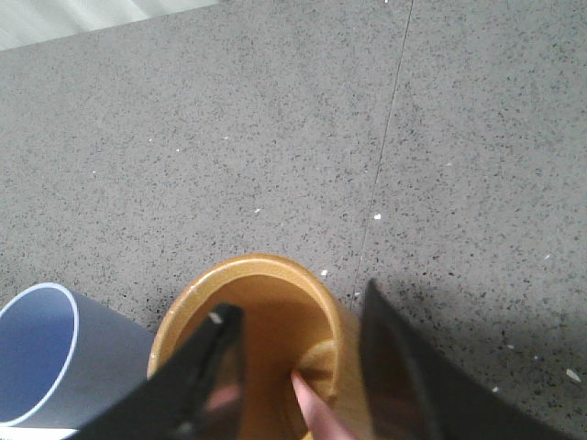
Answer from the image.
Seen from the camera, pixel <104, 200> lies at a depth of 45.9 cm.
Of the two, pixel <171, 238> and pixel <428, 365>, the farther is pixel <171, 238>.
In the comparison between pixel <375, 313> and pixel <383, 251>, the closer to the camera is pixel <375, 313>.
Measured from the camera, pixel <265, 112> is 42.5 cm away.
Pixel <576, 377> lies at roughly 23.4 cm from the camera.
